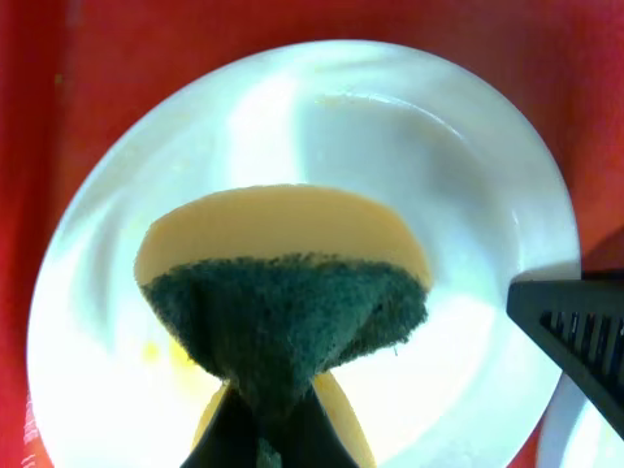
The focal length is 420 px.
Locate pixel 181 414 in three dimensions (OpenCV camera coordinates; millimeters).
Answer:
(-47, 65, 149)

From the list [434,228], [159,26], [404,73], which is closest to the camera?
[159,26]

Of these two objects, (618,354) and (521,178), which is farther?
(521,178)

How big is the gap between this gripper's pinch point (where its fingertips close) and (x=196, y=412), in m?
0.072

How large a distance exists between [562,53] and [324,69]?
3.90 inches

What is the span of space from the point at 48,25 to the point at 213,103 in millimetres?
50

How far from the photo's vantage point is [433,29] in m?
0.149

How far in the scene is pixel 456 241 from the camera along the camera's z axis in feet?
0.544

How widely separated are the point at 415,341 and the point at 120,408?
11.4 cm

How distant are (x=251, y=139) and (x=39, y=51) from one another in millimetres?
65

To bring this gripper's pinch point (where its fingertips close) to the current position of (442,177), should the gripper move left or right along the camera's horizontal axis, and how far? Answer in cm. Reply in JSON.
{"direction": "right", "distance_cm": 5.7}

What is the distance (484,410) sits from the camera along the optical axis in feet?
0.607

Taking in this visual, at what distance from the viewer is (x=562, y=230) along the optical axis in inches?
6.88

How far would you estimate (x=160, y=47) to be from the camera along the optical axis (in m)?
0.122

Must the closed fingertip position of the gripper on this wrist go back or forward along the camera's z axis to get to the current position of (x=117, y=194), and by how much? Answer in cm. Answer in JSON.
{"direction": "forward", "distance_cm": 3.1}

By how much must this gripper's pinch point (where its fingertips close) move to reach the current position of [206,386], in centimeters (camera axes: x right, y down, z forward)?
(-2.9, 2.1, 5.5)

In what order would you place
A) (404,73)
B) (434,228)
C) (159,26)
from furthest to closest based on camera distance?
(434,228) > (404,73) > (159,26)

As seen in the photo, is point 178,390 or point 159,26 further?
point 178,390

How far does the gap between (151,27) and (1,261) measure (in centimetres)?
8.4

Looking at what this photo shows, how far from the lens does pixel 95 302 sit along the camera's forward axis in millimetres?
131

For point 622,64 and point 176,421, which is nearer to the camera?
point 176,421

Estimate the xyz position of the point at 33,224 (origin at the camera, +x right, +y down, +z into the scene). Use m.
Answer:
(-0.085, -0.003, 0.121)

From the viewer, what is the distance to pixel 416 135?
5.95 inches

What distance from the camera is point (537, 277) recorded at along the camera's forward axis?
0.176m

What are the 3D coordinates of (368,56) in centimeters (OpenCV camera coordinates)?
(1.8, -5.6, 13.6)

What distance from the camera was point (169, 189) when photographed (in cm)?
13.1

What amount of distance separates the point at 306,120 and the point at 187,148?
40 mm
